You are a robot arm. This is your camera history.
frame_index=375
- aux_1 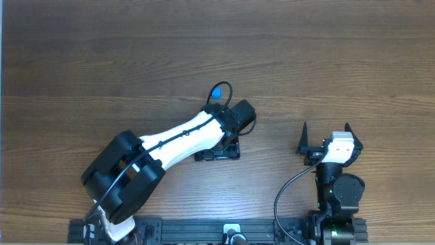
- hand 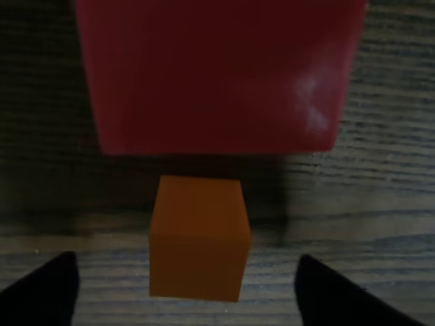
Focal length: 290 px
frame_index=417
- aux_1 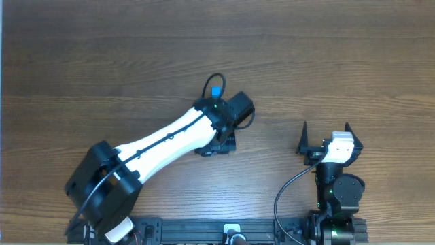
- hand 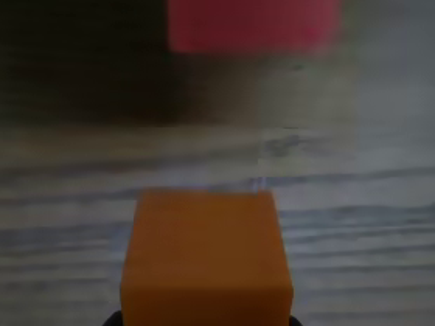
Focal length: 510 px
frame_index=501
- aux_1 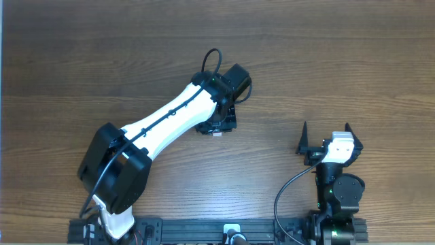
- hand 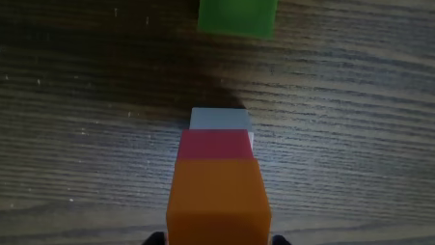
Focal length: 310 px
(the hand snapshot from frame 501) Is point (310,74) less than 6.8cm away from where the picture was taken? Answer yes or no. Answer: no
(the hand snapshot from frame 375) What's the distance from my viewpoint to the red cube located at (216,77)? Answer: 6cm
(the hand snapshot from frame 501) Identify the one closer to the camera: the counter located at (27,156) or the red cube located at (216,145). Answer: the red cube
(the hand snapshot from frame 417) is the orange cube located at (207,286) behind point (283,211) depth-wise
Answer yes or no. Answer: no
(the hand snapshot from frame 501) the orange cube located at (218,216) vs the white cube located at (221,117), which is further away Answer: the white cube
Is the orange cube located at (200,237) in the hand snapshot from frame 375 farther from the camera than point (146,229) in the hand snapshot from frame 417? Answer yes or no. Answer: no
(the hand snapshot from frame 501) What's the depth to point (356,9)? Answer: 13cm
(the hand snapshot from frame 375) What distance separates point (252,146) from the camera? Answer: 6cm
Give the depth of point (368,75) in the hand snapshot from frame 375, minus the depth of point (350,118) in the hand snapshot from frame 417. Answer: -6cm
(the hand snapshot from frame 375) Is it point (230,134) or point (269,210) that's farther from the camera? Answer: point (269,210)
